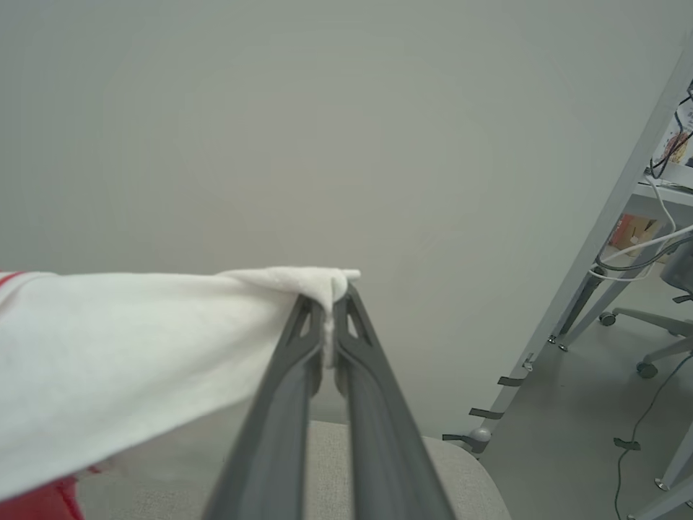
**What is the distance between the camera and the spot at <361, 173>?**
18 inches

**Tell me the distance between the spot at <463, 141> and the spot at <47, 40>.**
21 inches

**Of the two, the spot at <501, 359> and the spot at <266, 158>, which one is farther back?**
the spot at <501, 359>

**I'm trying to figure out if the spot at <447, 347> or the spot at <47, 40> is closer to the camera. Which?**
the spot at <47, 40>

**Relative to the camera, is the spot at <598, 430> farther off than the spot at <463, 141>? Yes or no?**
yes

